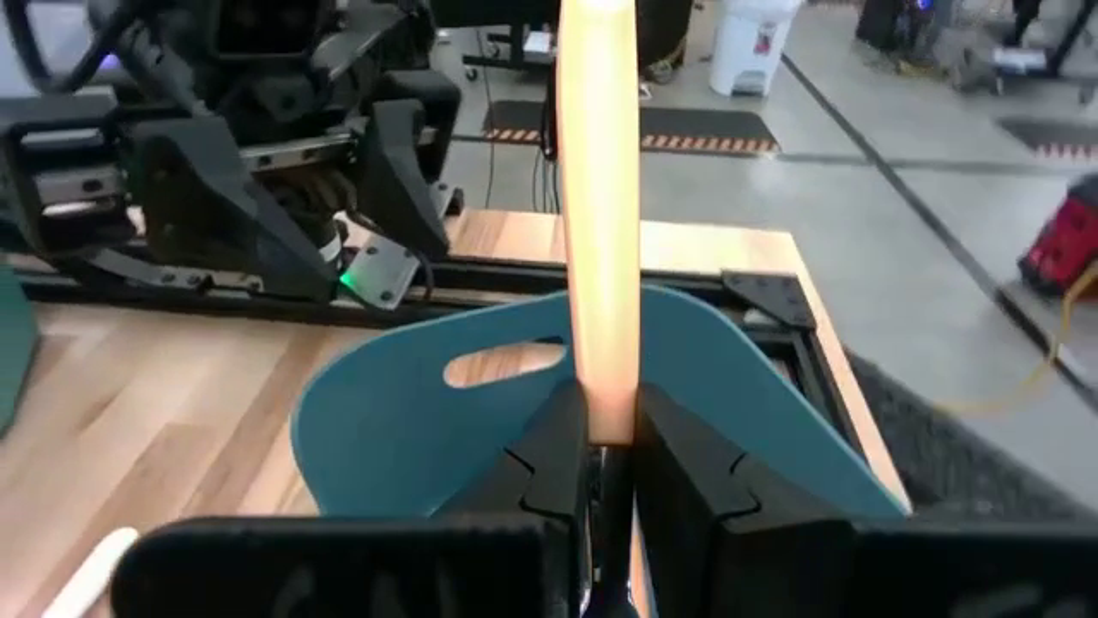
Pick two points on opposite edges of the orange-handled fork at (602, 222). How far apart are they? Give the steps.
Physical size ≈ 1.3 cm
Edge pixels: (563, 223), (638, 222)
Size in the image = √((638 - 563)² + (223 - 222)²) = 75 px
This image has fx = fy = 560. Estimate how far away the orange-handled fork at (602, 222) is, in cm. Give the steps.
Depth = focal length · physical size / size in the image = 560 · 1.3 / 75 = 9.7 cm
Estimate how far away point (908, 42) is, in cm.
346.0
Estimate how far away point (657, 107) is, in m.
2.90
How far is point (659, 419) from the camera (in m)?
0.09
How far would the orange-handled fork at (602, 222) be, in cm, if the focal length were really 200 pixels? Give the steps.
Depth = focal length · physical size / size in the image = 200 · 1.3 / 75 = 3.5 cm
